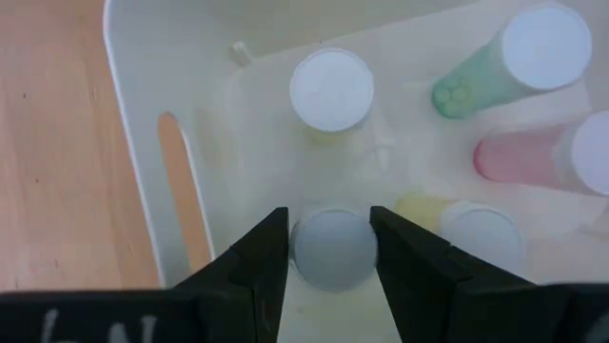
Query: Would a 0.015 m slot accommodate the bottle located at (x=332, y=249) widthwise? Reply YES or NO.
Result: NO.
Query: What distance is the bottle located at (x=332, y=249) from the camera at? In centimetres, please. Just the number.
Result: 9.1
